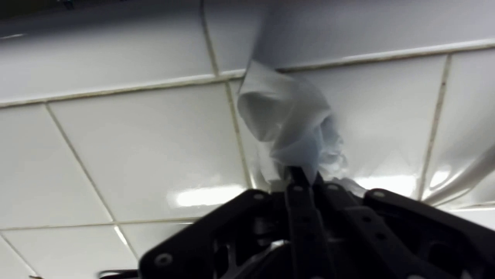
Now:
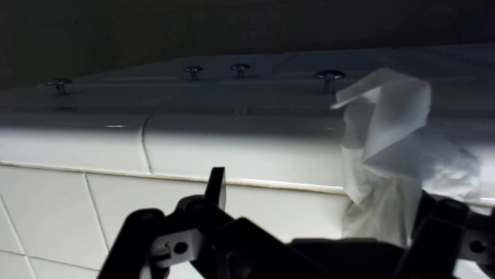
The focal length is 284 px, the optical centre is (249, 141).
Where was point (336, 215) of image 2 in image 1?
[180, 111]
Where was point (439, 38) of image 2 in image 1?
out of view
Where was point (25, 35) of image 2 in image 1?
out of view
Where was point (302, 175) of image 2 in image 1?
[129, 72]
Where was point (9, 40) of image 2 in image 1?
out of view
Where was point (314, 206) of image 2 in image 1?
[156, 106]
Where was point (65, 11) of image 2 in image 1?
out of view
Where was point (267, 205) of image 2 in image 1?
[109, 115]
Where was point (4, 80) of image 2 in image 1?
out of view
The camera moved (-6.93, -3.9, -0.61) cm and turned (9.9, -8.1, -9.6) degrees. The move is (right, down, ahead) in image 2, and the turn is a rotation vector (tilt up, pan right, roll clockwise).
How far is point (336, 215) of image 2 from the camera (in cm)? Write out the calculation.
Same point in image 1: (180, 111)
Lens distortion: small
Without the rotation = (180, 111) rotated by (-9.9, 8.1, 9.6) degrees = (223, 153)
Parallax in x = 223 - 336 = -113 px
Pixels from centre = 223 - 249 = -26 px
Depth = (focal length · move right - pixels from centre · move ahead) / parallax = (284 · (-6.93) - (-26) · (-0.61)) / (-113) = (-1968.12 - 15.86) / (-113) = -1983.98 / (-113) = 17.6 cm
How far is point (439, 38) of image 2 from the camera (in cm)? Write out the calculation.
Same point in image 1: out of view, so can't triangulate
Depth ≈ 88.6 cm
